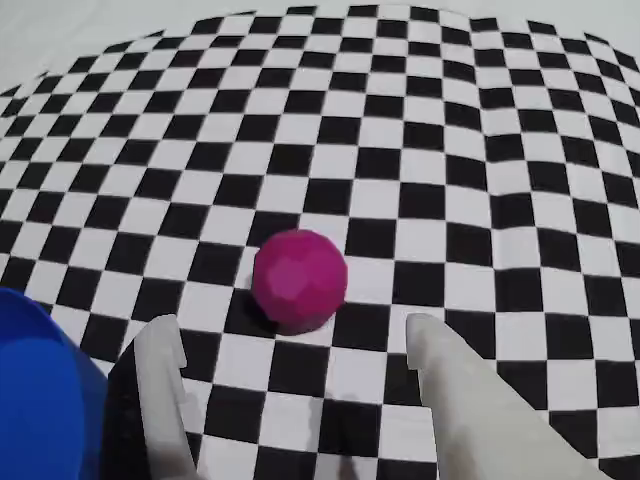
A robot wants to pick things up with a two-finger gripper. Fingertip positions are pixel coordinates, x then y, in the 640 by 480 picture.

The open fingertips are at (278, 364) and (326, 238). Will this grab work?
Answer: Yes

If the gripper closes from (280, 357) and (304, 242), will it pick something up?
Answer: Yes

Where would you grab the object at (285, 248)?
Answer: [[228, 308], [376, 286]]

